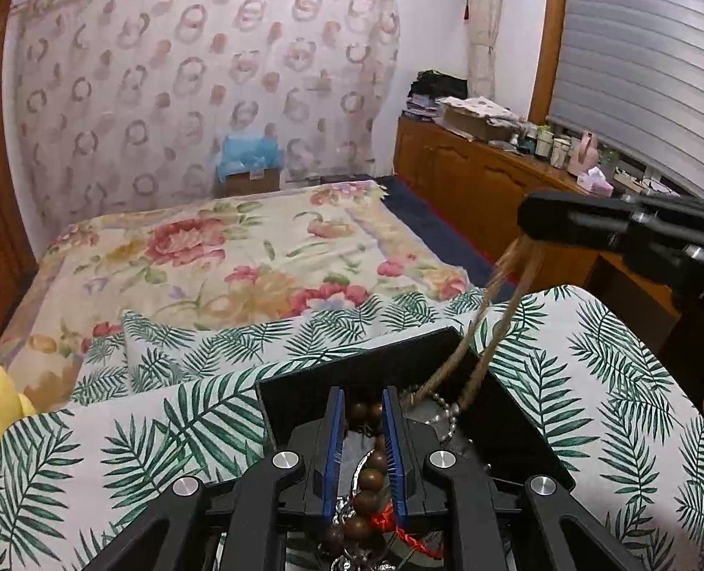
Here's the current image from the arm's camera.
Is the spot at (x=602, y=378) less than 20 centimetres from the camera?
Nope

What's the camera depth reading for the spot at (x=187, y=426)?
18.3 centimetres from the camera.

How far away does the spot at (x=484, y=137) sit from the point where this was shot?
Depth: 142.9 centimetres.

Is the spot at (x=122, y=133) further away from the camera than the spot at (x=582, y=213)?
Yep

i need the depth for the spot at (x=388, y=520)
It's about 12.5 centimetres away.

